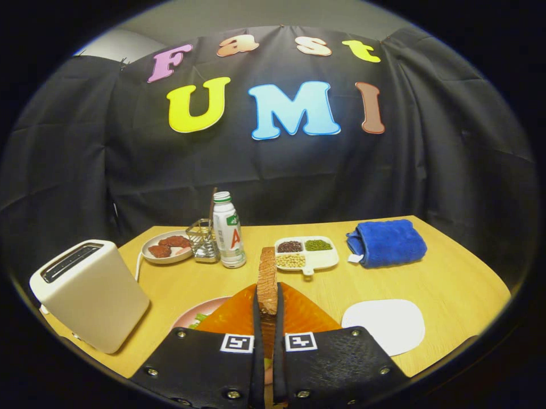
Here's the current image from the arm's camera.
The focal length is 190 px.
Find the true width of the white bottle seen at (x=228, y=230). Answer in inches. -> Approximately 2.4 inches
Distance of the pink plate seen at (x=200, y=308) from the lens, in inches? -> Approximately 10.1 inches
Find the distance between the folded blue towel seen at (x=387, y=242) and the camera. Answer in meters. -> Approximately 0.360 meters
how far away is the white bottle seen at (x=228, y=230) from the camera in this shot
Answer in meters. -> Approximately 0.393 meters
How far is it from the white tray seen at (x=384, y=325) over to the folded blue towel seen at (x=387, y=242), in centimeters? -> Approximately 22.1 centimeters
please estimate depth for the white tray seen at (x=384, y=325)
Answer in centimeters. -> Approximately 19.9 centimeters
